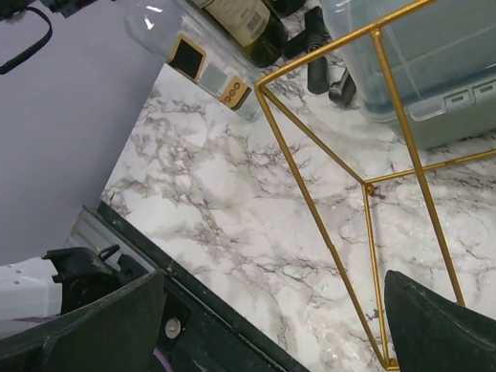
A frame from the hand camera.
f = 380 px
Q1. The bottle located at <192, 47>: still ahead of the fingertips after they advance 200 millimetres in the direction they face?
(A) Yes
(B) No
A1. A

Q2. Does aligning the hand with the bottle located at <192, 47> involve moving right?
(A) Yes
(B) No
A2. B

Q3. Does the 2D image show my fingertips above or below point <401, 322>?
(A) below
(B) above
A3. B

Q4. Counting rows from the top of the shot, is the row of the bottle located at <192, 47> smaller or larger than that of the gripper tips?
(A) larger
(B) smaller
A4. B

